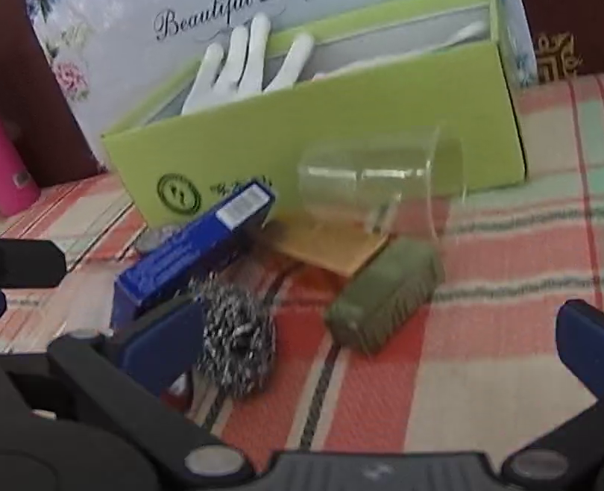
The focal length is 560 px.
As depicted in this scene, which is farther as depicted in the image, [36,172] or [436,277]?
[36,172]

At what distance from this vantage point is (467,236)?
0.29 meters

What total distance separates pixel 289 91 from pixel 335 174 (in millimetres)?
61

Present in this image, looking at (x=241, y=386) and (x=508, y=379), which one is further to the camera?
(x=241, y=386)

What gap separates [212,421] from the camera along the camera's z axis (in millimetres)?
247

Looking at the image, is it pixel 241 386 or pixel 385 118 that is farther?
pixel 385 118

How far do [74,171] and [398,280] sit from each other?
0.53 meters

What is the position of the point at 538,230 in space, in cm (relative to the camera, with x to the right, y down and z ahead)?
(12.2, -0.6, 26.9)

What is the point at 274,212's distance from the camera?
0.37m

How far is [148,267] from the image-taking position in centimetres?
26.6

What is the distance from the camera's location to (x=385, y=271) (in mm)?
258

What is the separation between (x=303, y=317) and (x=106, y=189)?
0.36 m

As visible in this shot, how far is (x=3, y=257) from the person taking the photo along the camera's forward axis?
18.3 centimetres

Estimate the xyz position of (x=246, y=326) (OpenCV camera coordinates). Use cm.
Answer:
(-2.5, 3.7, 24.9)

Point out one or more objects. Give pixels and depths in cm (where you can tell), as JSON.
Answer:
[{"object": "scourer", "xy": [234, 341], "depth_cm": 24.7}, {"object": "green cardboard box", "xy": [316, 124], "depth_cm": 31.3}, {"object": "green brush", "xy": [383, 300], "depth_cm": 24.4}, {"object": "clear cup", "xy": [376, 184]}]

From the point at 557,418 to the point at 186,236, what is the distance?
197 mm

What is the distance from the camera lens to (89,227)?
48.8 centimetres

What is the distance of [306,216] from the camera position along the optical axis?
31.7cm
